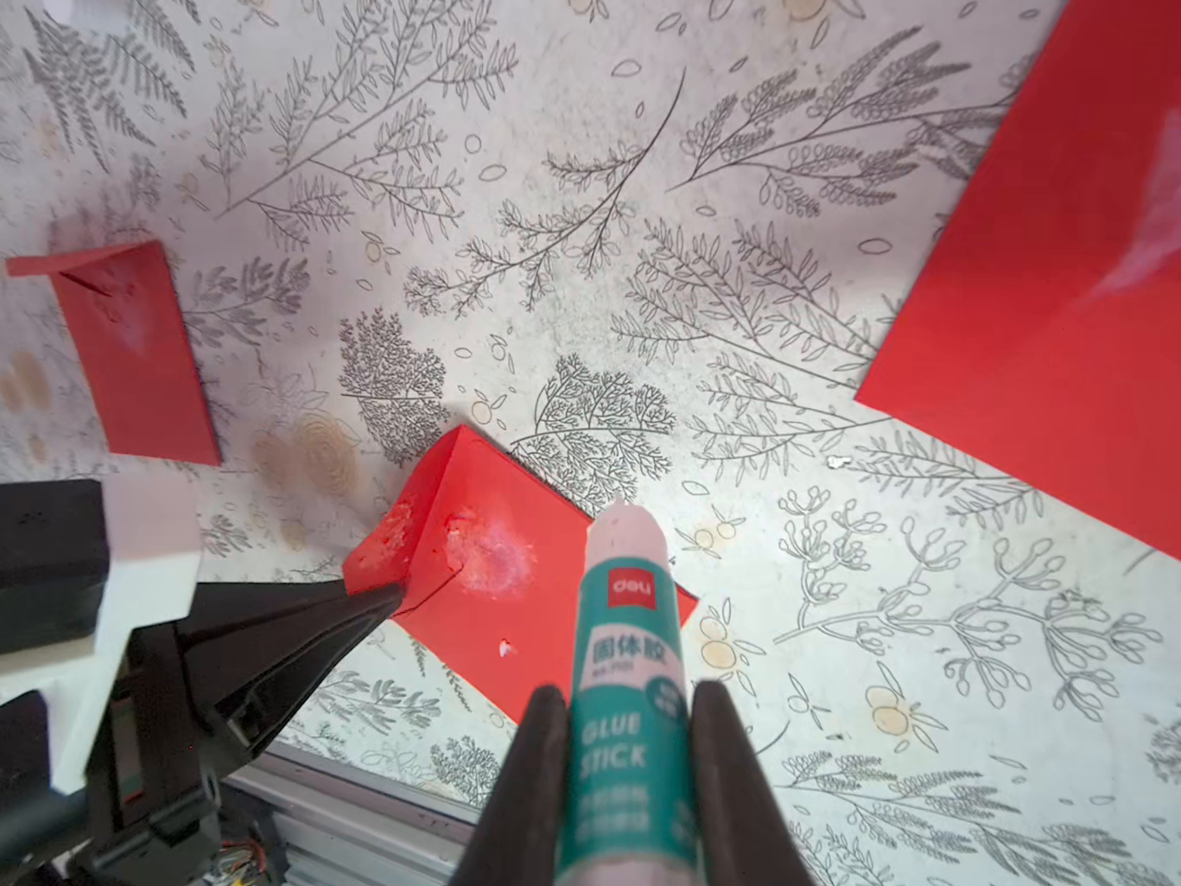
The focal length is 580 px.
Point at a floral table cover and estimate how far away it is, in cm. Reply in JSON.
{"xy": [540, 154], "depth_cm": 19.1}
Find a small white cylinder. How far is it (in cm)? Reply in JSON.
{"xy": [85, 3], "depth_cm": 24.0}
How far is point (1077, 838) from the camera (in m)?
0.179
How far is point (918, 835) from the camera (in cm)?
20.1
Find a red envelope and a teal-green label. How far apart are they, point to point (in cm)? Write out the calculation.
Red envelope: pixel (1179, 327), depth ~ 13.5 cm
Teal-green label: pixel (631, 770), depth ~ 7.4 cm
Gap across the image ~ 14.1 cm
Depth gap = 13.5 - 7.4 = 6.1 cm
Distance = sqrt(gap across the image**2 + depth gap**2) = sqrt(14.1**2 + 6.1**2) = 15.4 cm
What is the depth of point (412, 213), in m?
0.218
